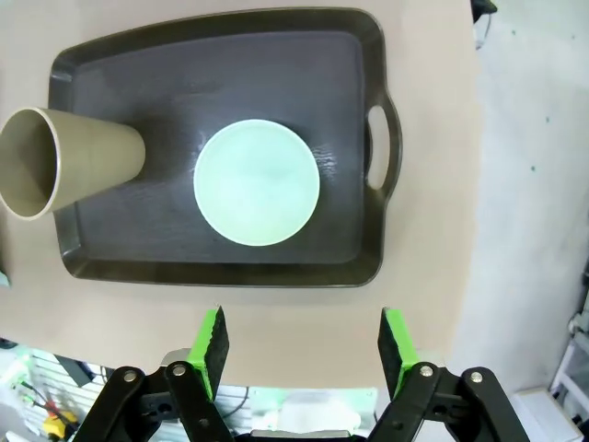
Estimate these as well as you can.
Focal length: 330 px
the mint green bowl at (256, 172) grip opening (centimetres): 11.2
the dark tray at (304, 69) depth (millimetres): 316
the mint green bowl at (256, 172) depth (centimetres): 30.5
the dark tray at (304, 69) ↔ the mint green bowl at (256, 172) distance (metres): 0.120
